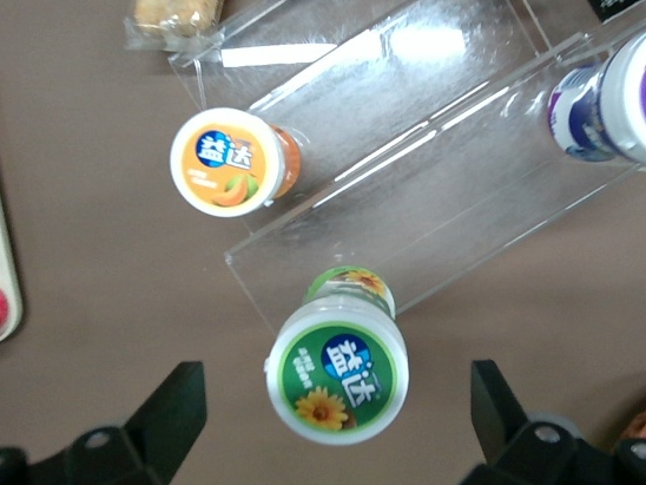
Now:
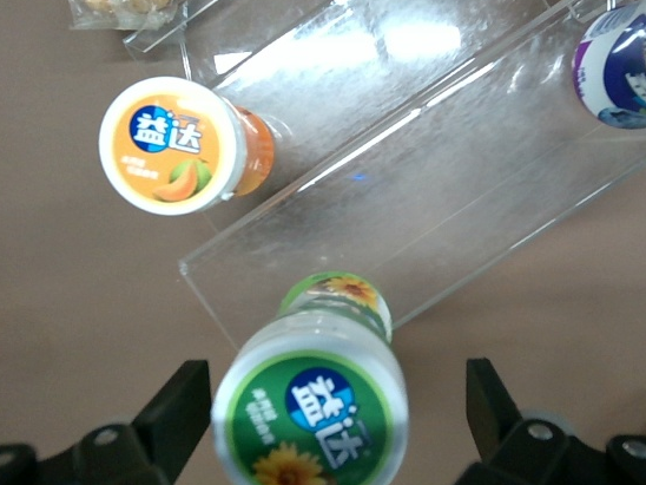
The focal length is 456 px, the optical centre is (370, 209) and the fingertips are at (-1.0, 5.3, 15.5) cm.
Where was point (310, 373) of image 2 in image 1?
[340, 337]
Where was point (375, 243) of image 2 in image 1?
[383, 244]
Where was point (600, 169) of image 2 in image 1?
[568, 191]
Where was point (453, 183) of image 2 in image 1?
[449, 199]
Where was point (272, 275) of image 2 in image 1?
[300, 268]
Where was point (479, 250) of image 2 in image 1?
[468, 253]
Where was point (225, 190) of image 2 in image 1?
[268, 198]
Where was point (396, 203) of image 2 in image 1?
[402, 213]
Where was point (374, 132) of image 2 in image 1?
[386, 155]
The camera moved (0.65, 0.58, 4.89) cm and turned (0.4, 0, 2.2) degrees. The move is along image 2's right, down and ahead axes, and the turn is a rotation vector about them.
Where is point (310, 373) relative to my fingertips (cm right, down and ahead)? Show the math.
In image 1: (340, 337)
Lens distortion: small
Without the rotation = (340, 337) rotated by (-0.4, 0, -2.2) degrees = (345, 342)
Disparity in x = 345 - 310 = 35 px
Pixels from centre = 345 - 370 = -25 px
Depth = (focal length * move right - pixels from centre * move ahead) / disparity = (456 * 0.65 - (-25) * 4.89) / 35 = (296.4 - (-122.25)) / 35 = 418.65 / 35 = 12.0 cm
Right of the camera = (x - centre x) * depth / focal length = (310 - 370) * 12.0 / 456 = -1.6 cm
Down from the camera = (y - centre y) * depth / focal length = (373 - 209) * 12.0 / 456 = 4.3 cm
Offset = (right, down, depth) - fingertips = (-1.6, 4.3, 12.0) - (-1.0, 5.3, 15.5) = (-0.6, -1.0, -3.5) cm
Would closing now pinch that exact spot? maybe
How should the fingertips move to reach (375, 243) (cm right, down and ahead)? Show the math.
In image 1: (383, 244)
Lens distortion: small
Without the rotation = (383, 244) rotated by (-0.4, 0, -2.2) degrees = (384, 247)
Disparity in x = 384 - 375 = 9 px, too small to triangulate
Estimated depth: about 20.8 cm
Right of the camera = (x - centre x) * depth / focal length = (375 - 370) * 20.8 / 456 = 0.2 cm
Down from the camera = (y - centre y) * depth / focal length = (243 - 209) * 20.8 / 456 = 1.6 cm
Offset = (right, down, depth) - fingertips = (0.2, 1.6, 20.8) - (-1.0, 5.3, 15.5) = (1.2, -3.7, 5.3) cm
Would closing now pinch that exact spot? no
